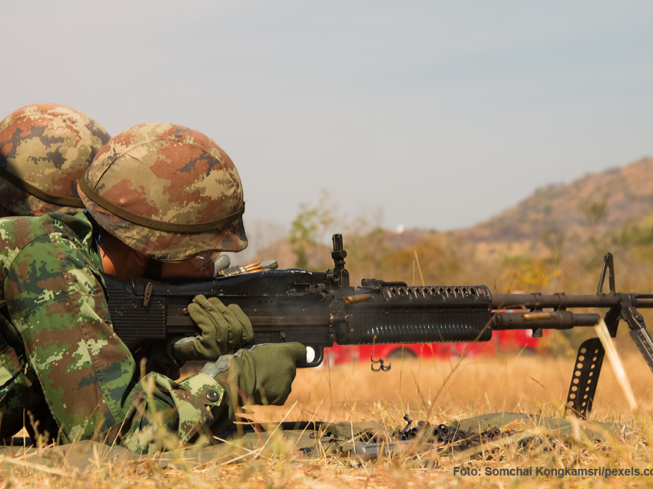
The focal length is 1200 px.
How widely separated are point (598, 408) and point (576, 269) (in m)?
42.1

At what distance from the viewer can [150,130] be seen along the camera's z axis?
689cm

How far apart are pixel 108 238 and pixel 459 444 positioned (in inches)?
95.0

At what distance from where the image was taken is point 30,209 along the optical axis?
906cm

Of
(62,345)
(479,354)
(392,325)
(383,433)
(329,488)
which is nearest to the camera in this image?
(329,488)

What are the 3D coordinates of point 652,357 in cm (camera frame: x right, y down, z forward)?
(235, 81, 865)

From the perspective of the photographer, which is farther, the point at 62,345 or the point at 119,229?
the point at 119,229

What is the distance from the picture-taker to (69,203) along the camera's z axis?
9.27m

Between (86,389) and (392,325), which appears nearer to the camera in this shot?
(86,389)

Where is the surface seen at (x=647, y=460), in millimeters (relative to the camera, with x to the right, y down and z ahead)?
(1339, 901, 5006)

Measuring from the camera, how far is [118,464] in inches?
189

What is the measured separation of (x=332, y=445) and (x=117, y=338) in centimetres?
115

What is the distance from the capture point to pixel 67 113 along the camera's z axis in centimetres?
972

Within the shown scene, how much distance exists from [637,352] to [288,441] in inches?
1148

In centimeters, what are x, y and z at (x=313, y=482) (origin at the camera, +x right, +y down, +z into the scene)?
(-5, 91, 456)

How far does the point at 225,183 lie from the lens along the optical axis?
22.8 ft

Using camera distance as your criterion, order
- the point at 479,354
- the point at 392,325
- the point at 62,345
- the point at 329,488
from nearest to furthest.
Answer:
the point at 329,488
the point at 62,345
the point at 392,325
the point at 479,354

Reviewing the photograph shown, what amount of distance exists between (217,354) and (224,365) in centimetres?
51

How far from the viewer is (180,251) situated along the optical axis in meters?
6.80

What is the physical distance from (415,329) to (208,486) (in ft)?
13.5

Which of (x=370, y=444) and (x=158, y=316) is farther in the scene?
(x=158, y=316)

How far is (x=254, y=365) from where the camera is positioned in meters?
6.16

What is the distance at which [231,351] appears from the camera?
6671mm
